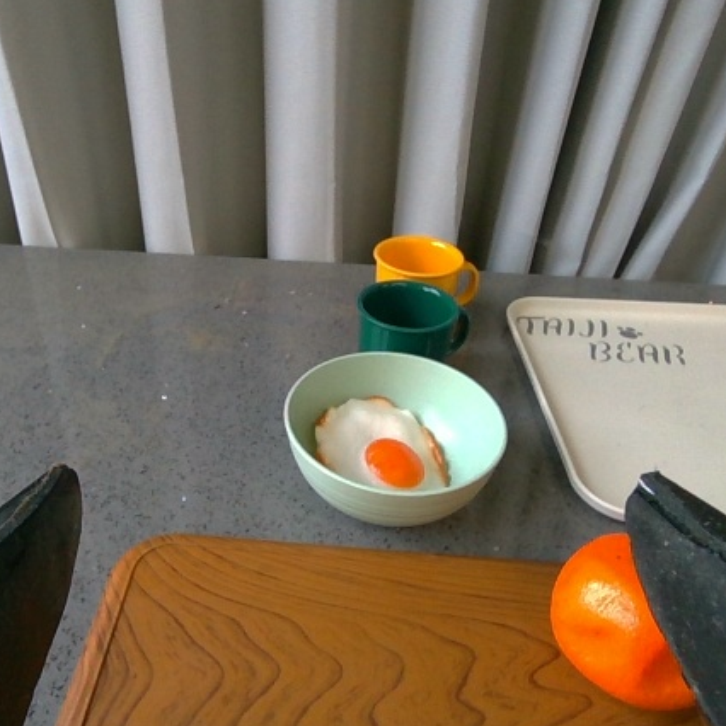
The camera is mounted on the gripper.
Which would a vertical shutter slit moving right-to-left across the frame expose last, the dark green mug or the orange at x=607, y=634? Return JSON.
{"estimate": "the dark green mug"}
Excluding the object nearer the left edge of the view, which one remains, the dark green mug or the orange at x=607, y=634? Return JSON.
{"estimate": "the orange"}
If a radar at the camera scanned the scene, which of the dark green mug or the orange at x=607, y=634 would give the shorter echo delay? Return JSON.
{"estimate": "the orange"}
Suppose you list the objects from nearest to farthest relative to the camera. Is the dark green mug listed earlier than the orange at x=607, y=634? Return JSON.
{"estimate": "no"}
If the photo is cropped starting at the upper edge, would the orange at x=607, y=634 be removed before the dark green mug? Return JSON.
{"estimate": "no"}
